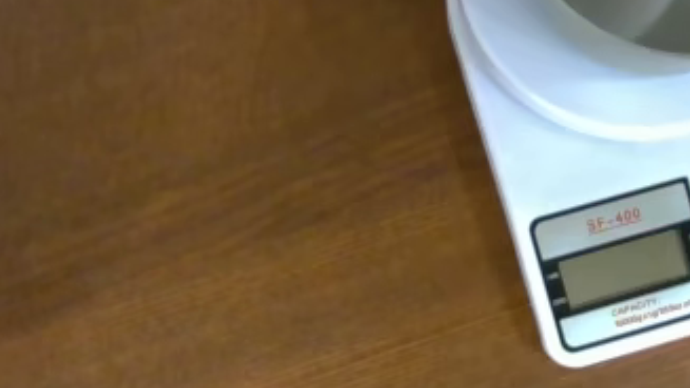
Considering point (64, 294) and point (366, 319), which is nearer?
point (366, 319)

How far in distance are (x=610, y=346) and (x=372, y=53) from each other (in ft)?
0.545

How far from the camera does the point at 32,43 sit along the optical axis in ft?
1.128

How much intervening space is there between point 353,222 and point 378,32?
8.9 cm

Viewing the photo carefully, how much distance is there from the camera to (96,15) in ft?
1.124

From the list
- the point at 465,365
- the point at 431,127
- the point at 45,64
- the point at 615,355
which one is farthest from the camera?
the point at 45,64

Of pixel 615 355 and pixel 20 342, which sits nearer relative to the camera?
pixel 615 355

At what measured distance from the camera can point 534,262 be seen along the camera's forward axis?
26.7cm

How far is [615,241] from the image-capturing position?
0.264m

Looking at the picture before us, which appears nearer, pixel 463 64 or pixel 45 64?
pixel 463 64

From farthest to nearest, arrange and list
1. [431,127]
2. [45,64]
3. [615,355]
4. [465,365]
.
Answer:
[45,64] > [431,127] > [465,365] > [615,355]

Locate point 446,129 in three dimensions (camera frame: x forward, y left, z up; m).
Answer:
(0.305, -0.046, 0.028)

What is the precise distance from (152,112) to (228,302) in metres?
0.094

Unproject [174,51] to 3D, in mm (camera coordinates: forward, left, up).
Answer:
(333, 76, 64)

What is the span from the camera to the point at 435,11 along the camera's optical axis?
31.9 cm

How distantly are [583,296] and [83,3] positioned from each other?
26.3cm

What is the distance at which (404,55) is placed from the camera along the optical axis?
31.6cm

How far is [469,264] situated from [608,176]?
0.069 meters

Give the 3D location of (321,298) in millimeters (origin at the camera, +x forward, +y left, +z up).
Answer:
(297, 9, -45)

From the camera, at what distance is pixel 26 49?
0.344 meters

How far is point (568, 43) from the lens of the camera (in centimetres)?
25.8

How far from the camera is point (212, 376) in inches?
11.66

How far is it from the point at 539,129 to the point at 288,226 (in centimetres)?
11.5
